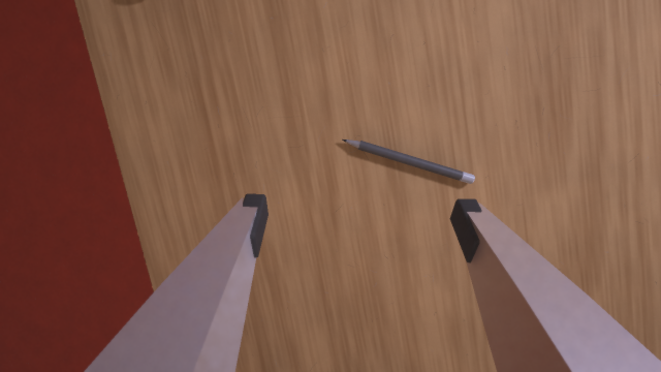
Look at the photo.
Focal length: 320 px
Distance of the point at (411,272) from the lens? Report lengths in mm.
approximately 281 mm

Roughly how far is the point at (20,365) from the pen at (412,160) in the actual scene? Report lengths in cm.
approximately 177.2 cm

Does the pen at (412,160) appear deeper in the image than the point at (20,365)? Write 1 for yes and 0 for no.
0

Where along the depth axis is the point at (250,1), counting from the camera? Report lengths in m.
approximately 0.259 m

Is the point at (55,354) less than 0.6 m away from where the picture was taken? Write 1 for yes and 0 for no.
0

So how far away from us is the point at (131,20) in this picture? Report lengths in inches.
approximately 10.5 in

